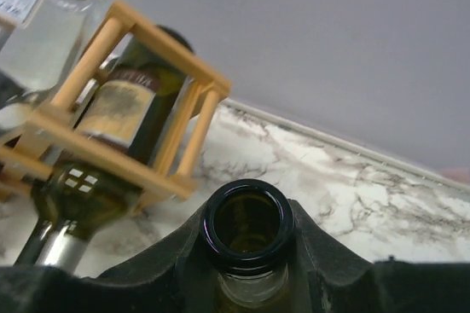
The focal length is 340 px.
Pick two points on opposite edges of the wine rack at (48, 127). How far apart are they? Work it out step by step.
Real size: about 11.5 cm
Edge pixels: (57, 92), (176, 196)
Apparent size = sqrt((176 - 57)^2 + (196 - 92)^2) = 158 px
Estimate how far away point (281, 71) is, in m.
0.442
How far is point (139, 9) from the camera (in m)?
0.464
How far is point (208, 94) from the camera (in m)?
0.328
